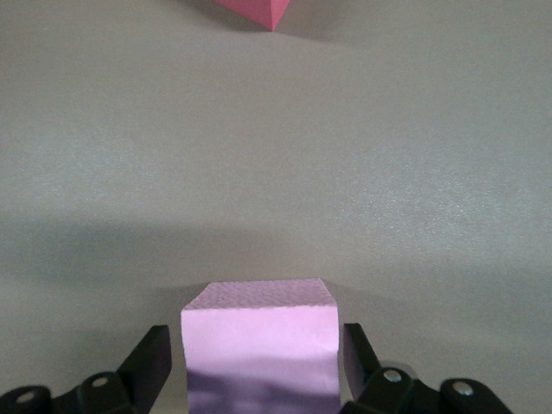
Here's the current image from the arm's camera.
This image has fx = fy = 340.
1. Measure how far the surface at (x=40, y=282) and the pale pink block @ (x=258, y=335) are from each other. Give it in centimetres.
I get 14.0 cm.
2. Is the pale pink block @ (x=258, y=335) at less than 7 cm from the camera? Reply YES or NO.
NO
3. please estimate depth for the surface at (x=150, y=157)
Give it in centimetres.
It's 18.9 cm away.
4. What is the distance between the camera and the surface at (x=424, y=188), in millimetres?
The surface at (x=424, y=188) sits about 185 mm away.
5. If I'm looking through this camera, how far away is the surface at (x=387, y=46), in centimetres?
Its depth is about 18.9 cm.
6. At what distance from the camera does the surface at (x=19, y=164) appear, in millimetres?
About 190 mm.
